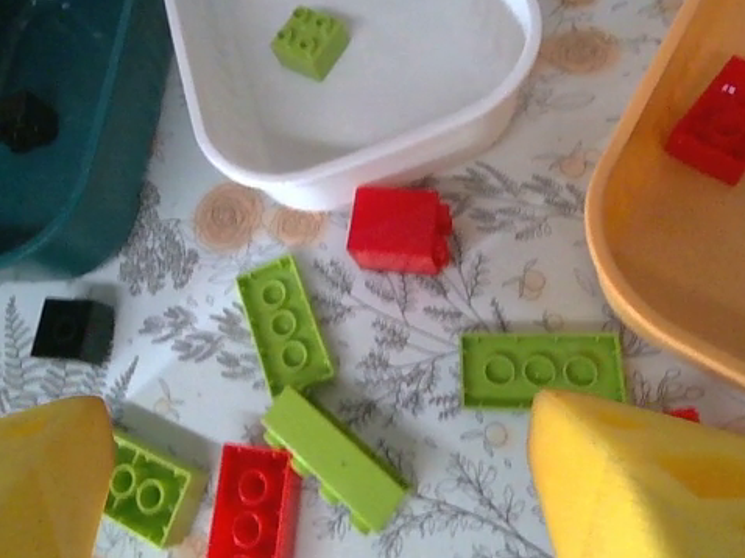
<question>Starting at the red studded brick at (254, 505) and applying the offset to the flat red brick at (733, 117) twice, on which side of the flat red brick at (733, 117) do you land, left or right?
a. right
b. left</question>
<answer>a</answer>
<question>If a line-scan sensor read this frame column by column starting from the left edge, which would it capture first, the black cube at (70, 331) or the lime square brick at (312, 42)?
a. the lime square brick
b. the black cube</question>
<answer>b</answer>
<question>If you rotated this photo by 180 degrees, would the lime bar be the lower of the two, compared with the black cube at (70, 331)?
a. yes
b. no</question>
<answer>b</answer>
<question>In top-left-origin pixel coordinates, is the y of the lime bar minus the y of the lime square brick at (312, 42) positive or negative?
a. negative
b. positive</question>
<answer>b</answer>
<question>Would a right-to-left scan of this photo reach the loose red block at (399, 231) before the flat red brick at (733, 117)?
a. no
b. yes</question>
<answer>a</answer>
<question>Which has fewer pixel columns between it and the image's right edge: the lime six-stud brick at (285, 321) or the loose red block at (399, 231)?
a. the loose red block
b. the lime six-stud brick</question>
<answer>a</answer>
